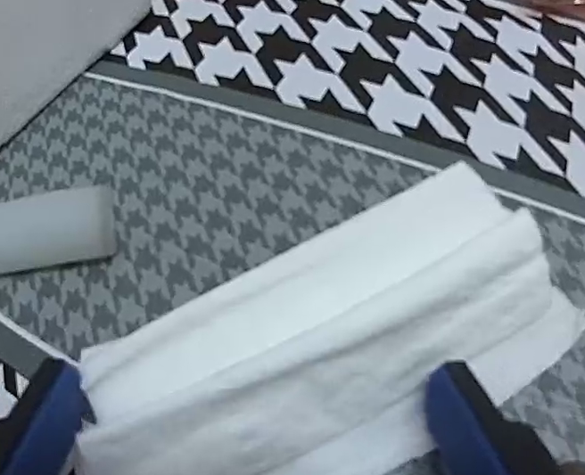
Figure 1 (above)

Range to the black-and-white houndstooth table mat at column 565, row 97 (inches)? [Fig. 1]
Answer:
Estimated at 7.4 in.
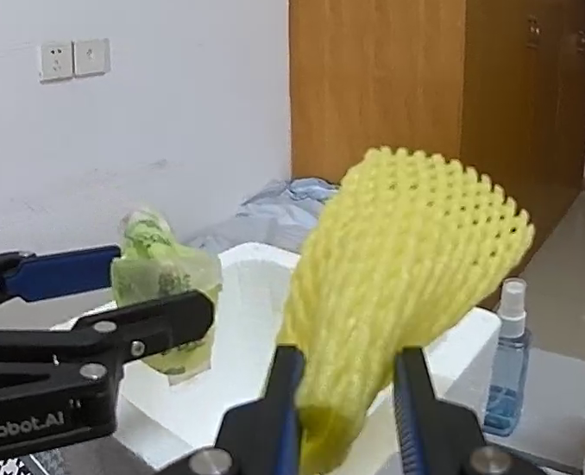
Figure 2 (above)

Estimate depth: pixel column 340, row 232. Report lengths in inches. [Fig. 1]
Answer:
5.3 in.
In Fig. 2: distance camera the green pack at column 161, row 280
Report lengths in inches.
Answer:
Close to 7.3 in.
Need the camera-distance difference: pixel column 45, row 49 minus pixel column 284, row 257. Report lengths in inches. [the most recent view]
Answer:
Pixel column 45, row 49 is farther by 26.7 in.
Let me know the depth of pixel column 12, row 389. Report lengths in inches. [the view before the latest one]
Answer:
Depth: 5.1 in.
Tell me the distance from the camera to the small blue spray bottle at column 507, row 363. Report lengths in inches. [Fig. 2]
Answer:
Depth: 14.4 in.
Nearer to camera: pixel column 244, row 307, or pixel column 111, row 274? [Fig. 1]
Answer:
Pretty sure it's pixel column 244, row 307.
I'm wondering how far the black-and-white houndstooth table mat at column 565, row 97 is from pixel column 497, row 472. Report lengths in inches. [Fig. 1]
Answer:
Close to 6.3 in.
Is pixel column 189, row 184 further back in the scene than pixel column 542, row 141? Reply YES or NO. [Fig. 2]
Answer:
NO
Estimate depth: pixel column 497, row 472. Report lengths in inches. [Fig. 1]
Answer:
About 3.1 in.
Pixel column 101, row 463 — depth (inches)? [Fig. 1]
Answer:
The camera is 4.2 in from pixel column 101, row 463.
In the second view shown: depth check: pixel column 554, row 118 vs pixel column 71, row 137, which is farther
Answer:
I'd go with pixel column 554, row 118.
